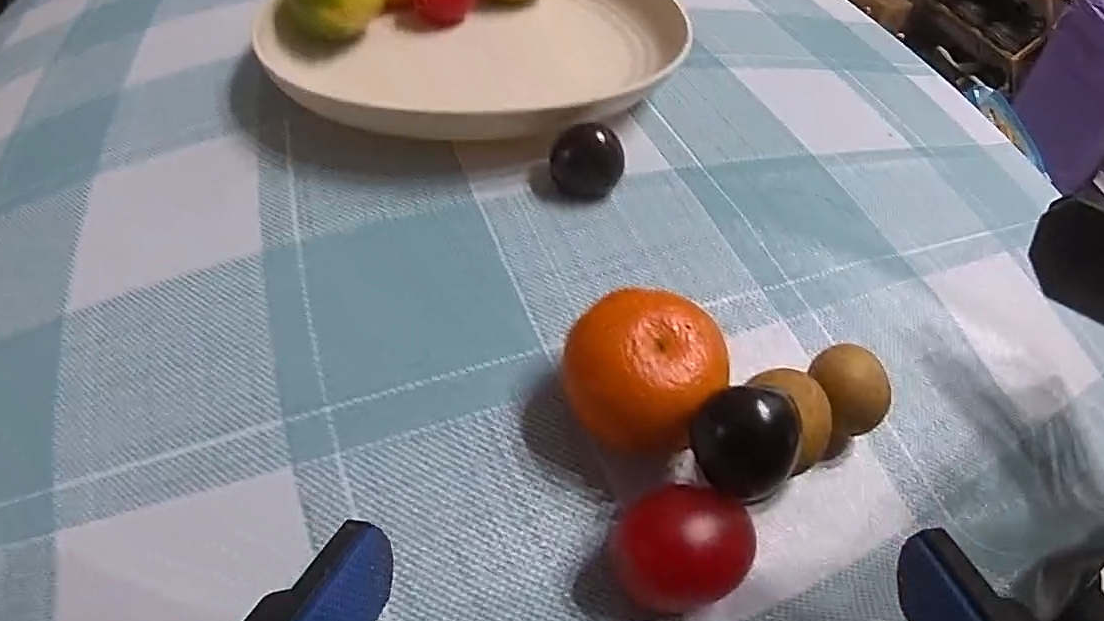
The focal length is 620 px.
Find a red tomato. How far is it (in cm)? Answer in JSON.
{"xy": [684, 547], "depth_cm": 11.7}
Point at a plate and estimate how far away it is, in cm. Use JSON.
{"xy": [606, 33], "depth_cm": 27.4}
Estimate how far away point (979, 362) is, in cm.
20.5
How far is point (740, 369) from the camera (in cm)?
17.8
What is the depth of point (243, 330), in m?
0.147
